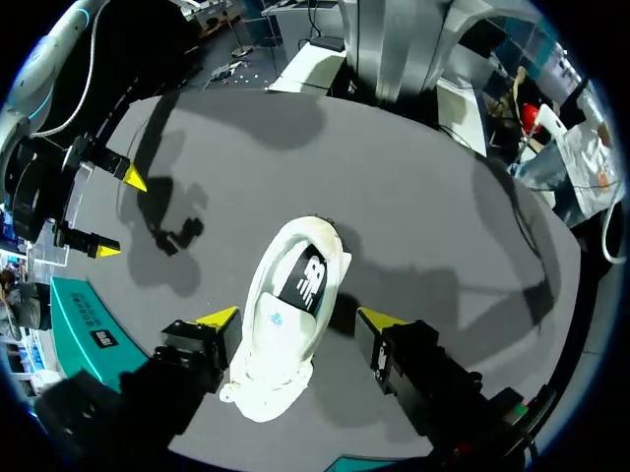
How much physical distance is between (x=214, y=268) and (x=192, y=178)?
17.4cm

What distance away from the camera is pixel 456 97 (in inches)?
21.40

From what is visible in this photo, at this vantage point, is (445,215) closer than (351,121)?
Yes

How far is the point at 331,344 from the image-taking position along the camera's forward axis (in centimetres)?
25.6

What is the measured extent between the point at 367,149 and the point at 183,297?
0.384 meters

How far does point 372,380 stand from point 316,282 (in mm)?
177

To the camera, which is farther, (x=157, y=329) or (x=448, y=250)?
(x=157, y=329)

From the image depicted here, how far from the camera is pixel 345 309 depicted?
0.263m

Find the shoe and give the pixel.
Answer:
(290, 305)

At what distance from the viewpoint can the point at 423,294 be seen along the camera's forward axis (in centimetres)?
25.3

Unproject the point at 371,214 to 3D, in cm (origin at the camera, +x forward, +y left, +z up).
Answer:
(28.3, -8.9, 2.9)

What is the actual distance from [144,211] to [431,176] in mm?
543

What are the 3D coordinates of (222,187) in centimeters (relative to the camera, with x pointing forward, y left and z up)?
(31.7, 14.1, 8.0)

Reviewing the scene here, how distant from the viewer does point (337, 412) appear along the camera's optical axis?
0.230m

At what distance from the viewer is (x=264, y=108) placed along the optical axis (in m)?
0.341

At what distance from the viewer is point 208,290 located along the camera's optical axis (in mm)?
288

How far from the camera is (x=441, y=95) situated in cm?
55.0

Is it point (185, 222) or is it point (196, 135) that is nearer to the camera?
point (185, 222)
